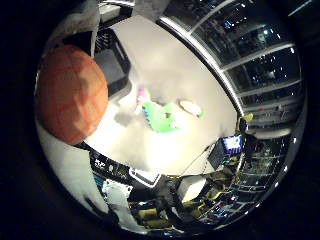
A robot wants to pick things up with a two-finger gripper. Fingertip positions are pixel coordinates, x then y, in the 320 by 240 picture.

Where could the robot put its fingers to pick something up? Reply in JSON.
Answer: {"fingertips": [[188, 114], [192, 102]]}

